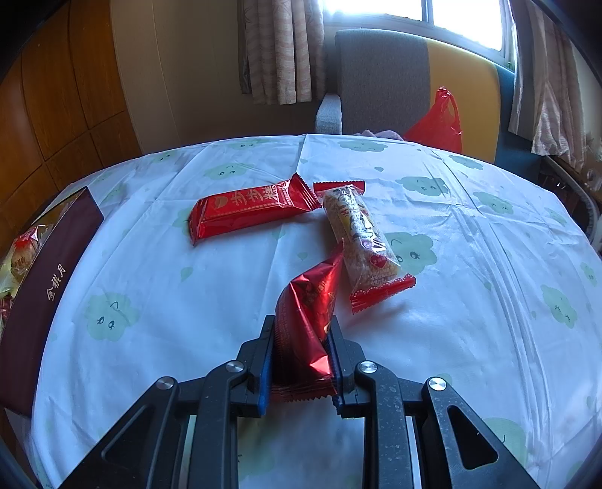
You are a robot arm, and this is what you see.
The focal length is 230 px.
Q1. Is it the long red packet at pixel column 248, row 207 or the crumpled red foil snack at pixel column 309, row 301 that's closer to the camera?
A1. crumpled red foil snack

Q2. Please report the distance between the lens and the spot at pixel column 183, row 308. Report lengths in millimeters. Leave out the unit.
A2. 138

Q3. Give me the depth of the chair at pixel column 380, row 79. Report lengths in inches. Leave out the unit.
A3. 26

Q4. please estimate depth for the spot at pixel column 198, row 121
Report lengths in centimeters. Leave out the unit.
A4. 115

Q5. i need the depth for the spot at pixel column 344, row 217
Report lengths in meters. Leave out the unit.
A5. 0.15

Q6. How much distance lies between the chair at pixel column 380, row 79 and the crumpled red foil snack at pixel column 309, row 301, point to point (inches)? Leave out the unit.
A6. 38

